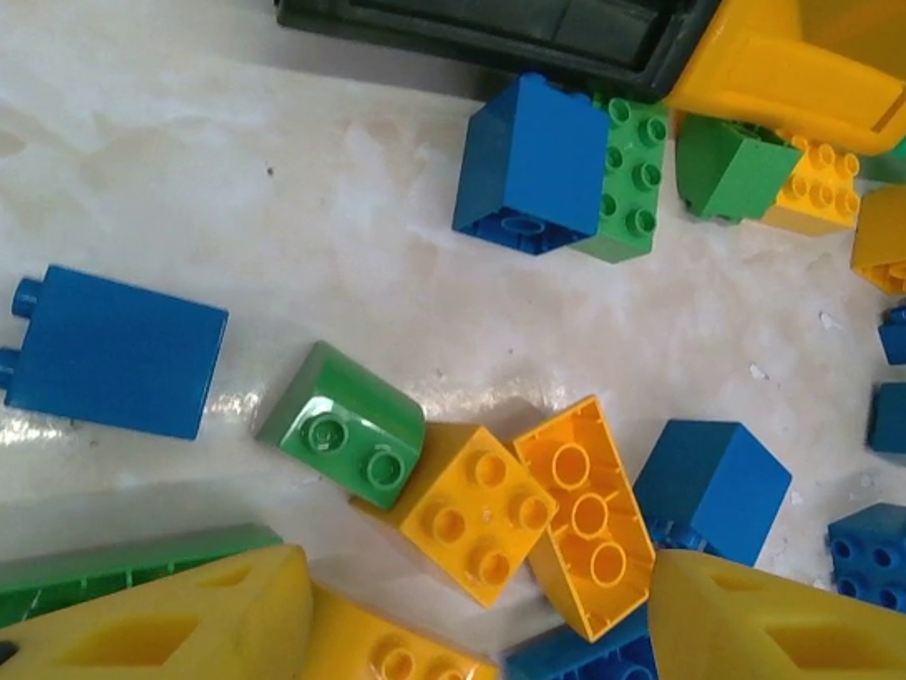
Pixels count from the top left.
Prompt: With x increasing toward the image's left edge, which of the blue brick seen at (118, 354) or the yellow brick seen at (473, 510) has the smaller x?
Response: the yellow brick

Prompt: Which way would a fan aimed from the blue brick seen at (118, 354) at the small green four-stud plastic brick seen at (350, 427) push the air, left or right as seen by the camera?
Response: right

